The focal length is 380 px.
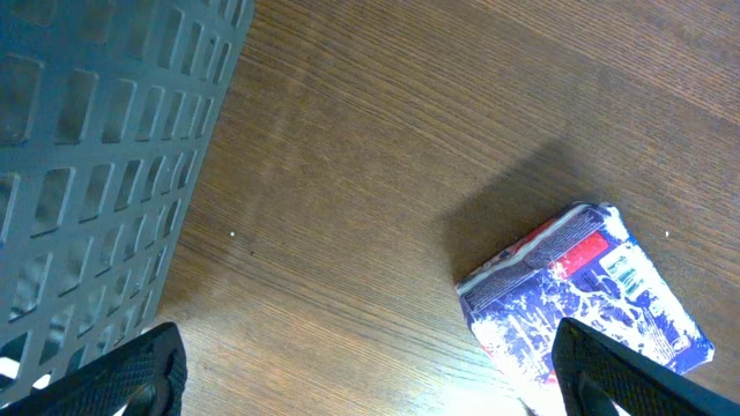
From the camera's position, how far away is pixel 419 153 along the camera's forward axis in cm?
29.1

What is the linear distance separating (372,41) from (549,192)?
178 mm

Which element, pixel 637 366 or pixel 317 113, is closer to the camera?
pixel 637 366

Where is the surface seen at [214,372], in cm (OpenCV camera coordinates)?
(-13.9, 14.4, 32.7)

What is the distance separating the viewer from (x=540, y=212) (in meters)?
0.293

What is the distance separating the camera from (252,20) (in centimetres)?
28.0

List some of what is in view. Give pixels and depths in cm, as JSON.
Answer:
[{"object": "counter", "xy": [382, 139], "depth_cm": 29.0}, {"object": "purple packet", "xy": [590, 302], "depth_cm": 24.2}]

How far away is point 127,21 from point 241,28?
0.463ft

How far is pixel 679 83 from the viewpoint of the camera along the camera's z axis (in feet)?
0.898

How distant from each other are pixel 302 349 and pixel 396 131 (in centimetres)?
19.9

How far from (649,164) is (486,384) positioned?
0.219 m

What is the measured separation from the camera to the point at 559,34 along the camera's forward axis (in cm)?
27.3

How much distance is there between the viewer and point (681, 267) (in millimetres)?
294

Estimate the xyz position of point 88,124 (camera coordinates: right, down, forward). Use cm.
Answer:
(-10.5, -3.1, 13.7)

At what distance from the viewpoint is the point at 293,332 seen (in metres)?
0.318

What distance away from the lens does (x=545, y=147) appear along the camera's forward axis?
28.5 centimetres
